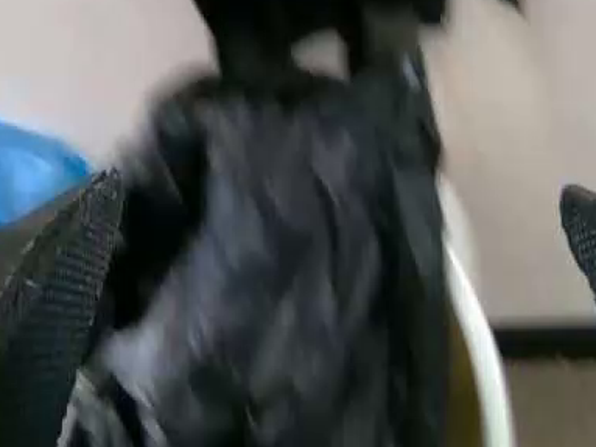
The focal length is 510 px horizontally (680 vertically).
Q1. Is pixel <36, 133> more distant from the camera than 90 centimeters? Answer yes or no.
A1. No.

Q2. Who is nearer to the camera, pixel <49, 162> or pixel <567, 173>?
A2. Pixel <567, 173>.

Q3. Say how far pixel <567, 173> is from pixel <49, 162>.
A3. Roughly 59.8 centimeters.

